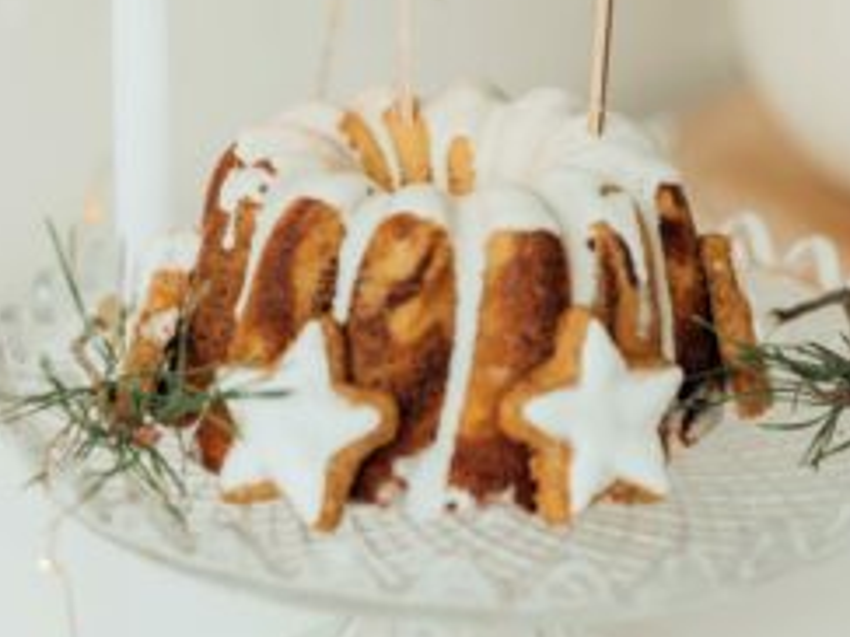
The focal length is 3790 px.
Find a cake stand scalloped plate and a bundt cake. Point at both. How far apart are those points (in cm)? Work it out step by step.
Cake stand scalloped plate: at (484, 621), depth ~ 106.1 cm
Bundt cake: at (445, 306), depth ~ 109.3 cm
Offset in the image plane ~ 8.7 cm
Depth offset = 109.3 - 106.1 = 3.2 cm
Total distance = sqrt(offset in the image plane**2 + depth offset**2) = sqrt(8.7**2 + 3.2**2) = 9.3 cm
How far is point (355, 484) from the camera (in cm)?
108.3
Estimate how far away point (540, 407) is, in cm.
106.7
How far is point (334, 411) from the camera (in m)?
1.07
